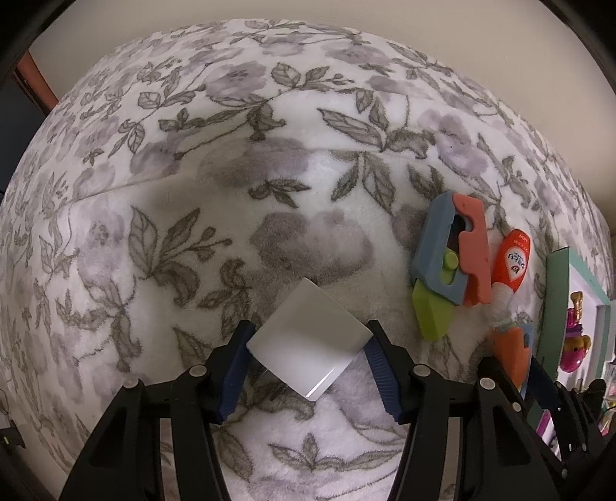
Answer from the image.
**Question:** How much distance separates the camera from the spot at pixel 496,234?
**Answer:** Roughly 0.142 metres

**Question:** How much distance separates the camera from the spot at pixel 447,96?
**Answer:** Roughly 0.174 metres

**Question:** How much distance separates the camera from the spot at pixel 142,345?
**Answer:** Roughly 0.116 metres

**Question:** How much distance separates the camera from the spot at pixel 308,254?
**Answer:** Roughly 0.133 metres

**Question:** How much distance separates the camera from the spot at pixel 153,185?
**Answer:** Roughly 0.133 metres

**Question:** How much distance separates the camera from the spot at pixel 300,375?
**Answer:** Roughly 0.094 metres

